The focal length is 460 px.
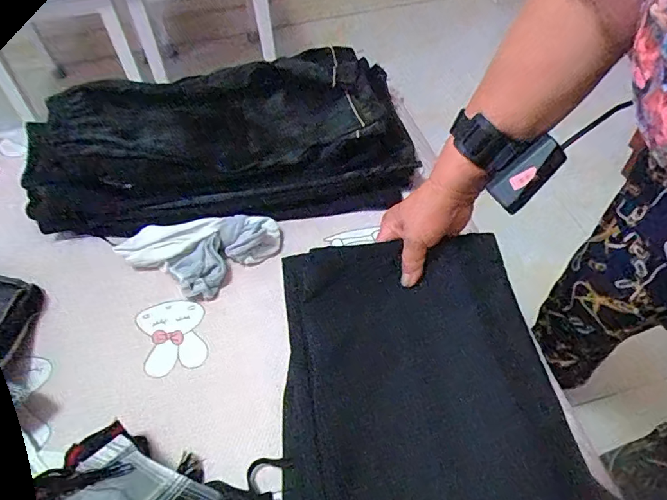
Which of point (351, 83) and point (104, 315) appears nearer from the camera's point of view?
point (104, 315)

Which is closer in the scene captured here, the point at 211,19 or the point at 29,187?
the point at 29,187

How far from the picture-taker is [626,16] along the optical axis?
0.342 metres

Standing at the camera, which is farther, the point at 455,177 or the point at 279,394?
the point at 279,394

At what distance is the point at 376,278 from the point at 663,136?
288 mm

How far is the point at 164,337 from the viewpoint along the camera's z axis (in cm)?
53.7

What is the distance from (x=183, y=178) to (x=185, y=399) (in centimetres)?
28.3

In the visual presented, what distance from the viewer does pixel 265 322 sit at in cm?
54.8

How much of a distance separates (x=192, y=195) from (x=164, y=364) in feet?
0.724

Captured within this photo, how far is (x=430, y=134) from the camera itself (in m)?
1.729

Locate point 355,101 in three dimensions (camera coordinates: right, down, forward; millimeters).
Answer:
(36, -239, 743)

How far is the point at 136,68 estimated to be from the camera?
2296 mm

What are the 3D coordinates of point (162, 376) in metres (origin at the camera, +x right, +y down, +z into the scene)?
(-0.188, 0.139, 0.509)

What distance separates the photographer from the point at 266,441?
456 mm

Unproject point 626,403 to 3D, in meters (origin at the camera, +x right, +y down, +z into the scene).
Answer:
(0.590, 0.309, 0.935)

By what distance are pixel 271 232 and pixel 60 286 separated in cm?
27.4

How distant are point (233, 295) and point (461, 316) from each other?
269mm

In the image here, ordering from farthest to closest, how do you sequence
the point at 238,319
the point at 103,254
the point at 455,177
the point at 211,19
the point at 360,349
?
the point at 211,19 > the point at 103,254 > the point at 238,319 > the point at 360,349 > the point at 455,177

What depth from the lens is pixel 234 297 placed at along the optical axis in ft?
1.853

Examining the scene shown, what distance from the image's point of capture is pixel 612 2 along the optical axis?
33.1 centimetres

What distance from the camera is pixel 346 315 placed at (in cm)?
48.9

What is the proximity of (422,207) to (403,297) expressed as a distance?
0.321 feet

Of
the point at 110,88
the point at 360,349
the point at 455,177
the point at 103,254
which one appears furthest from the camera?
the point at 110,88
